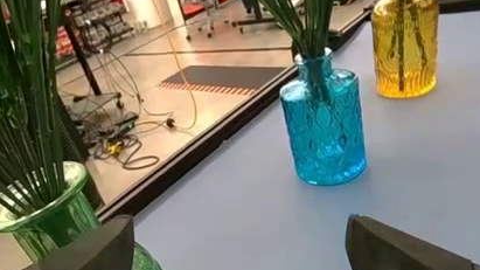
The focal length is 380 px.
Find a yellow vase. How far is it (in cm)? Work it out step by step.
Position in the image: (405, 11)
Endpoints: (373, 31), (436, 31)
Size in the image = 436 − 373 = 63 px
Physical size ≈ 6.2 cm
Distance = focal length × physical size ÷ size in the image = 380 × 6.2 ÷ 63 = 37.4 cm
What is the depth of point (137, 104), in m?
3.424
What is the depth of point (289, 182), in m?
0.350
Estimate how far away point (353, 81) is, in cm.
30.4
